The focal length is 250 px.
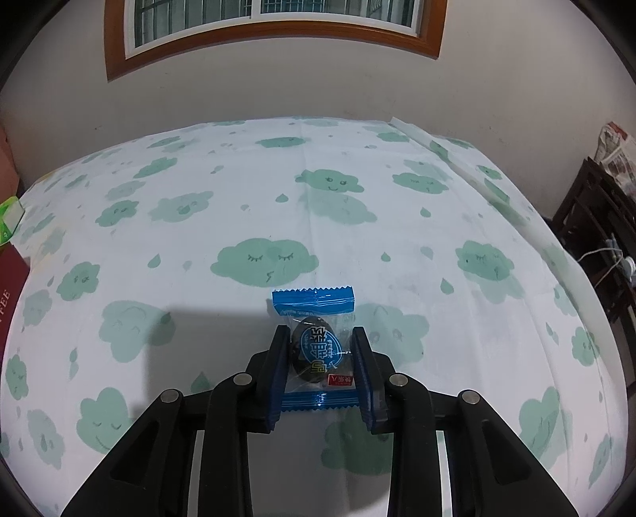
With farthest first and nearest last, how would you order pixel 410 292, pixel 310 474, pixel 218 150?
pixel 218 150
pixel 410 292
pixel 310 474

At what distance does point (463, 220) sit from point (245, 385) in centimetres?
23.9

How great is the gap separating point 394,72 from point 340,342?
3.594ft

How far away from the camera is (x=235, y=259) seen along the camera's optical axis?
0.534 ft

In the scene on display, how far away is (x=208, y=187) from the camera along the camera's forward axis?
220mm

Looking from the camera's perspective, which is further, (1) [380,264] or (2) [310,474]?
(1) [380,264]

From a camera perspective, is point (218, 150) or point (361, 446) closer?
point (361, 446)

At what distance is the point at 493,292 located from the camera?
0.158 m

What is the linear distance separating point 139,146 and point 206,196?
29.8 cm

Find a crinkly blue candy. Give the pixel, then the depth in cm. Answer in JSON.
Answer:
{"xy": [316, 346], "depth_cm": 10.4}

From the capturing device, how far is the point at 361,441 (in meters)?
0.096

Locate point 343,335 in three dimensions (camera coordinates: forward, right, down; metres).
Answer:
(0.110, 0.011, 0.030)

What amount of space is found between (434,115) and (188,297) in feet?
3.902

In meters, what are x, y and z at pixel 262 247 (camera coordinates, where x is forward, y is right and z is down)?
(0.171, -0.040, -0.015)

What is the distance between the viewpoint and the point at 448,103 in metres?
0.808

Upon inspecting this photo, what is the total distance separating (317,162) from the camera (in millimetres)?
262

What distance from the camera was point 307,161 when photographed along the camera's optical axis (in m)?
0.262

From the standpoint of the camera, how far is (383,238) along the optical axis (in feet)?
0.609
